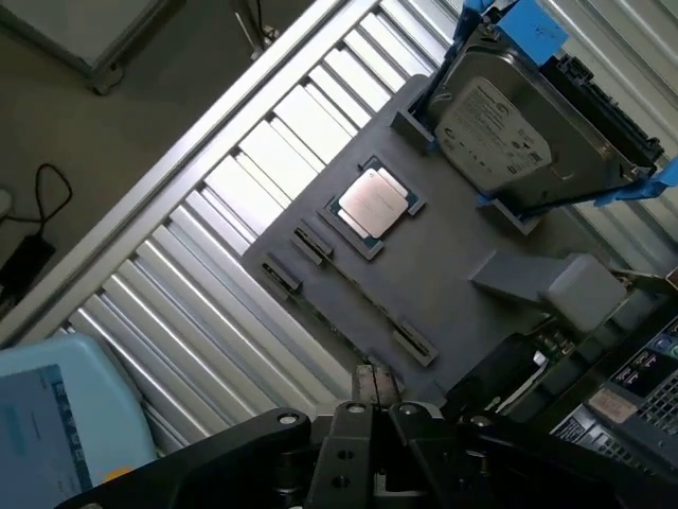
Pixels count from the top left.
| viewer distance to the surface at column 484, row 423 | 10.2 centimetres |
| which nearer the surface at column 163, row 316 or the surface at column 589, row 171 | The surface at column 589, row 171 |
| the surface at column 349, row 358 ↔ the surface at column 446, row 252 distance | 11.5 centimetres |
